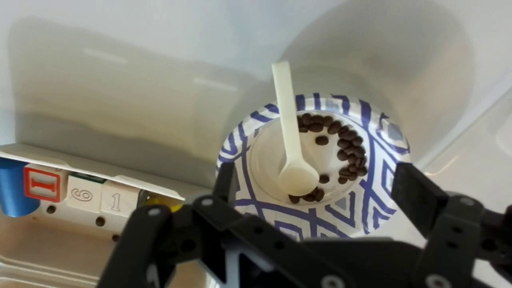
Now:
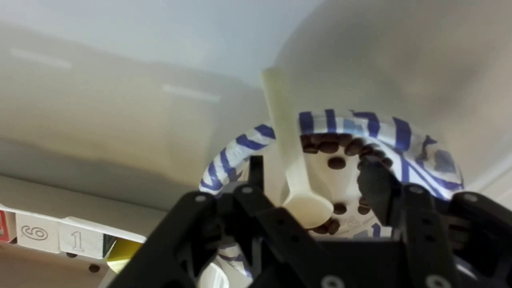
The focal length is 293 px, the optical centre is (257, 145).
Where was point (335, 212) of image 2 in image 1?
[320, 181]
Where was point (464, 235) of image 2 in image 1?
on the gripper
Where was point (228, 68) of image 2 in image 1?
[244, 66]
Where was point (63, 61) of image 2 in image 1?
[122, 58]
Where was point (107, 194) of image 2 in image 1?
[138, 167]
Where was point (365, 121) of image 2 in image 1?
[340, 101]
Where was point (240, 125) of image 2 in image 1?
[250, 109]
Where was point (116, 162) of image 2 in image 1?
[150, 139]
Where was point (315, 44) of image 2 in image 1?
[306, 50]
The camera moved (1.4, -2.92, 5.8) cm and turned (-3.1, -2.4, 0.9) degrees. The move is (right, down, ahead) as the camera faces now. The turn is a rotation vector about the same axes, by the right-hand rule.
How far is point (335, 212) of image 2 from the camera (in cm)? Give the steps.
In image 1: (320, 181)
Lens distortion: small
Without the rotation = (320, 181) rotated by (3.1, 2.4, -0.9) degrees = (333, 164)
Shift in y = 164 - 212 = -48 px
Pixels from centre = 164 - 145 = 19 px
Depth = (focal length * move down - pixels from centre * move ahead) / shift = (293 * (-2.92) - 19 * 5.8) / (-48) = (-855.56 - 110.2) / (-48) = -965.76 / (-48) = 20.1 cm
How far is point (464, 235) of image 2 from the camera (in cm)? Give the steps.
In image 1: it moves with the camera, so can't triangulate
Depth by eye ~ 11.4 cm
